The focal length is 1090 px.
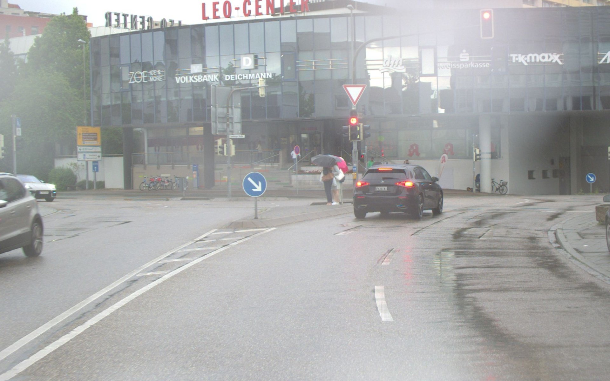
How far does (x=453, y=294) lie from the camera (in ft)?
42.8

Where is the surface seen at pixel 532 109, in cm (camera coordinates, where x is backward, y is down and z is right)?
(-7319, -515, 1540)

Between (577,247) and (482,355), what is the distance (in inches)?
478

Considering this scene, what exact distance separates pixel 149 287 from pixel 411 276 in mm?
3898

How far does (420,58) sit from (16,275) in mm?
59904

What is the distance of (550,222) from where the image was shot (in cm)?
2736

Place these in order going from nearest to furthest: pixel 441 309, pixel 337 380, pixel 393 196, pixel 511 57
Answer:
pixel 337 380
pixel 441 309
pixel 393 196
pixel 511 57

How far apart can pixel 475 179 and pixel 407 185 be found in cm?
5128

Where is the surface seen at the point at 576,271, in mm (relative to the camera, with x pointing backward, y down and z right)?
(-15568, 1207, 3905)

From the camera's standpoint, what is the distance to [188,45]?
25.7m

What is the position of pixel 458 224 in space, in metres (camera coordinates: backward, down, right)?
(-26.41, 0.91, 3.77)

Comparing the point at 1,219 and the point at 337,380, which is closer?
the point at 337,380

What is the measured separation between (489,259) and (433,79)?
56.4 metres

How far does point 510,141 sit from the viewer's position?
78.3m

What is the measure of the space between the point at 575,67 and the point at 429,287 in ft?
204

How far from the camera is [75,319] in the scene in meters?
10.8

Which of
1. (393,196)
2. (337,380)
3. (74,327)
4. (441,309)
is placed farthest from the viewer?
(393,196)

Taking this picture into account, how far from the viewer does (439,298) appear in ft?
41.4

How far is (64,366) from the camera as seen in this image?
327 inches

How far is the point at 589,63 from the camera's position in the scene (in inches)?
2870

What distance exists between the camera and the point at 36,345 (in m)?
9.34

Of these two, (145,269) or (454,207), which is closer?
(145,269)

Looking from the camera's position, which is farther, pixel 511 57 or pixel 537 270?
pixel 511 57
